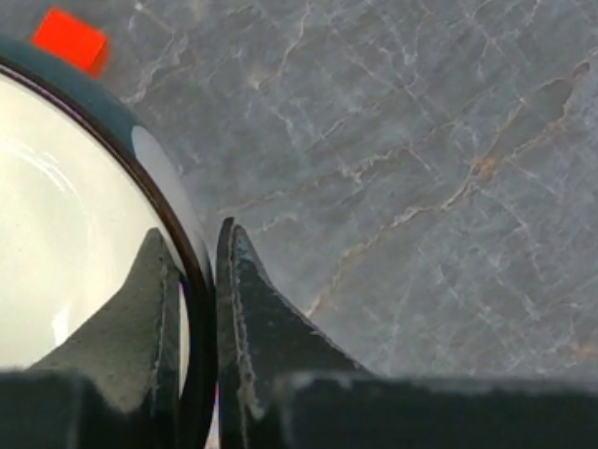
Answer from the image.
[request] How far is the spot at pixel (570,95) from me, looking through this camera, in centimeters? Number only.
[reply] 33.5
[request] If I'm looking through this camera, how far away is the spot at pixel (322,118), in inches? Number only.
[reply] 12.2
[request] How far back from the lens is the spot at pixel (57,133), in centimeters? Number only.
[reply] 15.5
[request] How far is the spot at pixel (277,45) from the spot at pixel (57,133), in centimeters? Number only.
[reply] 16.9
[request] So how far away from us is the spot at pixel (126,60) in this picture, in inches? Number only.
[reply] 11.6
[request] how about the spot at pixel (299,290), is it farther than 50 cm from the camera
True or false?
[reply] false
